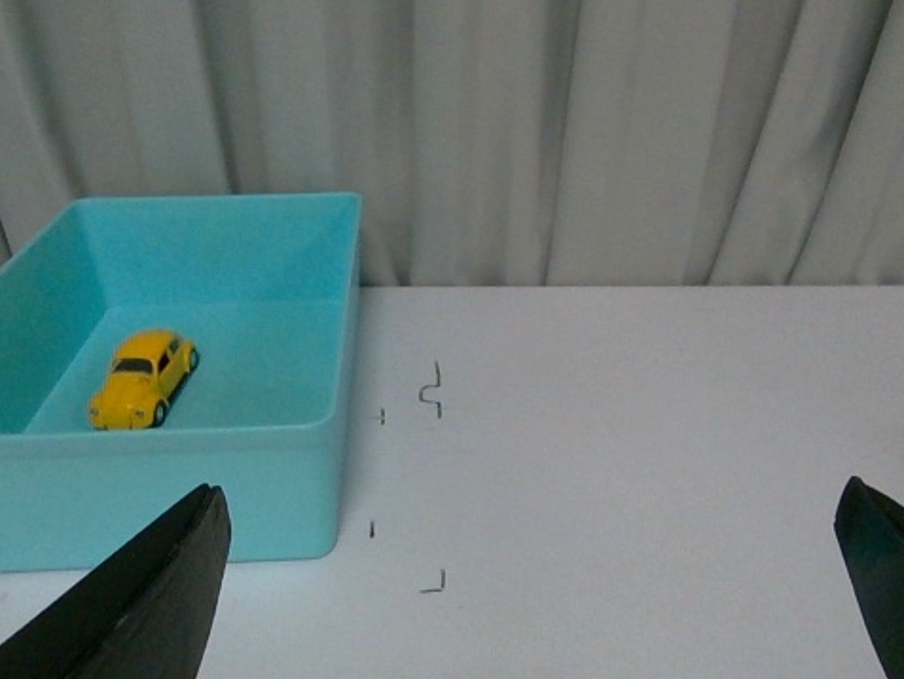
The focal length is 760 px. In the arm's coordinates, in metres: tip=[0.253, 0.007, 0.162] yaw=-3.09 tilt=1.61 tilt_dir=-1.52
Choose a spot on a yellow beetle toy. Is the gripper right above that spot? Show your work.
Yellow beetle toy: at (143, 380)
Spot straight below the gripper: below the image
Gap right in the image ≈ -0.205 m
Gap up in the image ≈ 0.338 m
Image right, in the arm's axes = (cos(yaw), sin(yaw)) = (cos(-3.09), sin(-3.09)) = (-0.999, -0.052)
Image up, in the arm's axes = (-sin(yaw), cos(yaw)) = (0.052, -0.999)
Move = gap right × image right + gap up × image up = -0.205 × (-0.999, -0.052) + 0.338 × (0.052, -0.999) = (0.222, -0.327) m
Target = tip + move = (0.253, 0.007) + (0.222, -0.327) = (0.475, -0.320) m
Length of the move = √(0.222² + (-0.327)²) = 0.395 m
Lined up (within 0.02 m)? 0.395 ≥ 0.02, so no
